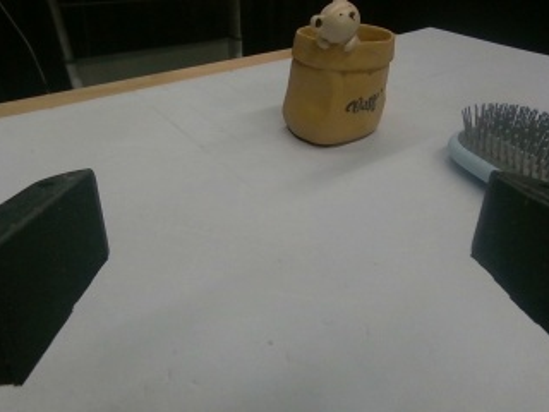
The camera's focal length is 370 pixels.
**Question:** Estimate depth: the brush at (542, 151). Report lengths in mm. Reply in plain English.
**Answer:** Looking through the camera, the brush at (542, 151) is about 242 millimetres away.

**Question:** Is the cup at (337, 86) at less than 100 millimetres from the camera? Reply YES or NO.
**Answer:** NO

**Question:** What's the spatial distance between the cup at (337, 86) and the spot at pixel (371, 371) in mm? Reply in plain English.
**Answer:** A straight line from the cup at (337, 86) to the spot at pixel (371, 371) would be 195 millimetres long.

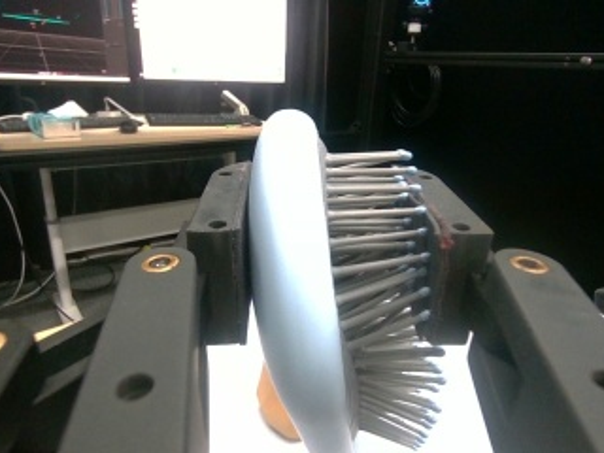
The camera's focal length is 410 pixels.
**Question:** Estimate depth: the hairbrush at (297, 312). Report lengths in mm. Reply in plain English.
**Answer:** Looking through the camera, the hairbrush at (297, 312) is about 78 millimetres away.

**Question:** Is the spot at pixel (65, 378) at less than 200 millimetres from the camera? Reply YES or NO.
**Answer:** YES

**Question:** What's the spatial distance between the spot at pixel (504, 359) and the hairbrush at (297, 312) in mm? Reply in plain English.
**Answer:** A straight line from the spot at pixel (504, 359) to the hairbrush at (297, 312) would be 38 millimetres long.

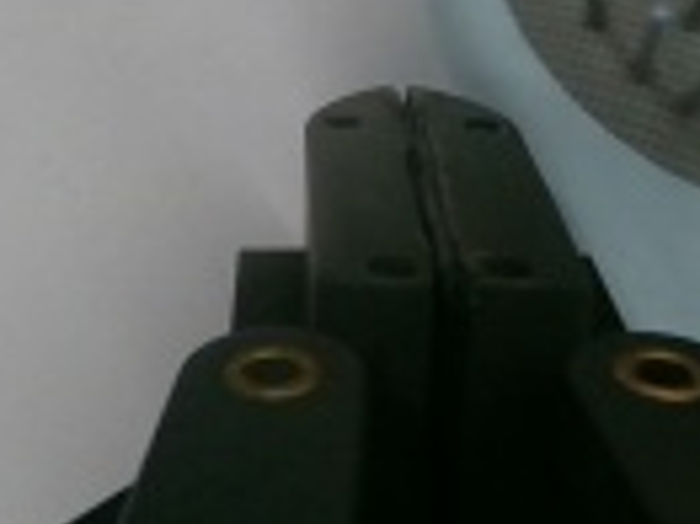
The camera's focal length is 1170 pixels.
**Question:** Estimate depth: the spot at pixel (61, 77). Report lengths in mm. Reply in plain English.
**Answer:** Looking through the camera, the spot at pixel (61, 77) is about 135 millimetres away.

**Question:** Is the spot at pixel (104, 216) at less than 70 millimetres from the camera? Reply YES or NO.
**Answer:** NO

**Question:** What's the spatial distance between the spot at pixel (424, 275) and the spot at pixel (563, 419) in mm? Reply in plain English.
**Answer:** A straight line from the spot at pixel (424, 275) to the spot at pixel (563, 419) would be 13 millimetres long.

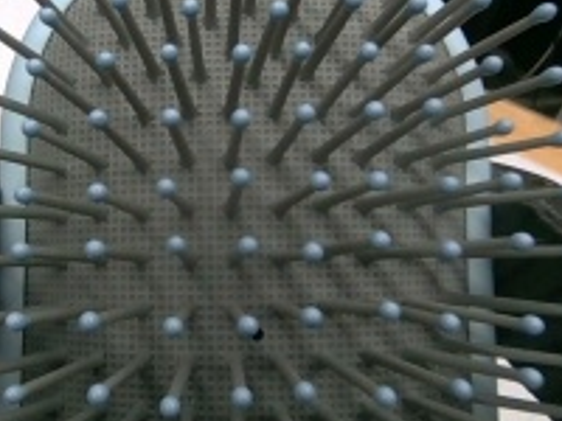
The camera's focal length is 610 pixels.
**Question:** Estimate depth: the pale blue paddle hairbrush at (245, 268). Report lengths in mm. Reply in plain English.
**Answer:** Looking through the camera, the pale blue paddle hairbrush at (245, 268) is about 85 millimetres away.

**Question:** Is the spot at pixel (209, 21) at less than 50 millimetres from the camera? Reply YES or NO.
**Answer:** NO

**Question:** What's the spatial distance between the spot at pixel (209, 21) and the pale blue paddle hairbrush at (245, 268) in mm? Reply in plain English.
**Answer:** A straight line from the spot at pixel (209, 21) to the pale blue paddle hairbrush at (245, 268) would be 36 millimetres long.

